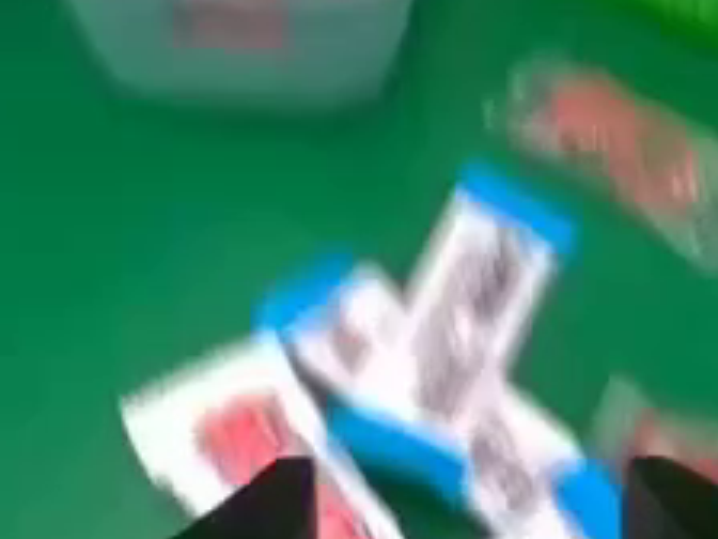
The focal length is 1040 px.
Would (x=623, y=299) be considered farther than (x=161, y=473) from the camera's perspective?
Yes

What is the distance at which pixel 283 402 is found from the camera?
24.3cm

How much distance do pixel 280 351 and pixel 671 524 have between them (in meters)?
0.173

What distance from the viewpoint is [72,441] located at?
0.830 ft

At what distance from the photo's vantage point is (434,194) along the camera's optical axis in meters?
0.289

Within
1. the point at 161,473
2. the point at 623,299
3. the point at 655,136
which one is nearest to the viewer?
the point at 161,473

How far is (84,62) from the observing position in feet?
1.024

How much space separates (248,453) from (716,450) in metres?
0.110

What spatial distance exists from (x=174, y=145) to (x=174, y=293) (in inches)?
1.87

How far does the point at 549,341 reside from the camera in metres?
0.267

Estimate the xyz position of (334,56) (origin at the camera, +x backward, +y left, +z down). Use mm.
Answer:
(-276, 7, -56)

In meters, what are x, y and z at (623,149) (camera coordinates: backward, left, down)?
(-0.295, -0.074, -0.033)

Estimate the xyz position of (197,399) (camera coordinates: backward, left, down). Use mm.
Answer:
(-245, 39, 31)

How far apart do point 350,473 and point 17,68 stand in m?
0.165

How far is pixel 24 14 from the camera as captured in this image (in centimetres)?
32.1

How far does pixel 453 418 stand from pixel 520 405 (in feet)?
0.060

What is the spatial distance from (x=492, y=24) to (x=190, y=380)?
14.7 centimetres

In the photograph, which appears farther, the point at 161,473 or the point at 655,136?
the point at 655,136

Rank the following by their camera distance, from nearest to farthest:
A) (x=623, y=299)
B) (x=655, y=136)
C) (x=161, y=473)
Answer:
1. (x=161, y=473)
2. (x=623, y=299)
3. (x=655, y=136)

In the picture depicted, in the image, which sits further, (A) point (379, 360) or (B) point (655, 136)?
(B) point (655, 136)

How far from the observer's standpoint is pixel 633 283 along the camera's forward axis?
10.86 inches

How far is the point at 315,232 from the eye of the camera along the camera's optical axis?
283mm

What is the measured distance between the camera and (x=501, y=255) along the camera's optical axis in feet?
0.890
